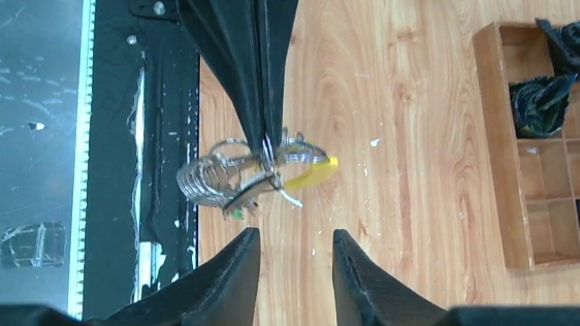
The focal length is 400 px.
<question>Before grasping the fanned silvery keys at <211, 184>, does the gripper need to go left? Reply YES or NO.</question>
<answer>YES</answer>
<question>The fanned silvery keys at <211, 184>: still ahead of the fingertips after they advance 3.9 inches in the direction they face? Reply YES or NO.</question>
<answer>NO</answer>
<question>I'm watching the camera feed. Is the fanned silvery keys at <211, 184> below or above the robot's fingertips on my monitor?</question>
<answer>above</answer>
